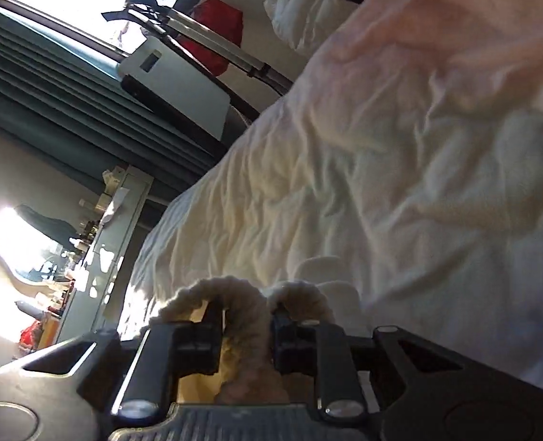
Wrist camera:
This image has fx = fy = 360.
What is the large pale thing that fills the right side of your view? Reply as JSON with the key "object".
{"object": "wrinkled fabric, like a sheet or bedding"}
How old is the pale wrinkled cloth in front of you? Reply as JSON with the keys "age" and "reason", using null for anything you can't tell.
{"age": null, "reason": "A photo doesn't show how old the cloth is."}
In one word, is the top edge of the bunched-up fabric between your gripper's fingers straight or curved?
Curved
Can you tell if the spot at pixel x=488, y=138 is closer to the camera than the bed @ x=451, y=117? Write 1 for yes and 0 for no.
1
